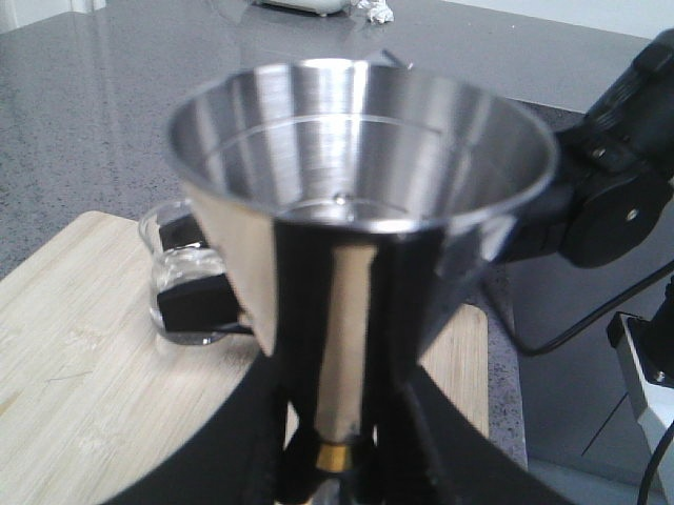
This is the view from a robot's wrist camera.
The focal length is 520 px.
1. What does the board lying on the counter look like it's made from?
Light-coloured wood
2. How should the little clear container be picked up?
Grip it gently around its sides and keep it upright, since it may be breakable.
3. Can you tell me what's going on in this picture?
A shiny metal cup is held up close to the camera above a countertop, with a pale board, a small clear container and a black robot arm behind it.
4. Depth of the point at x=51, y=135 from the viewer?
~0.471 m
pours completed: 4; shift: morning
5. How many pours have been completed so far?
4 pours have been completed so far.
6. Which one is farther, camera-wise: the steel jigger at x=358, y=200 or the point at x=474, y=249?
The steel jigger at x=358, y=200
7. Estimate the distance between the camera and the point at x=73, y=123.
~0.494 m
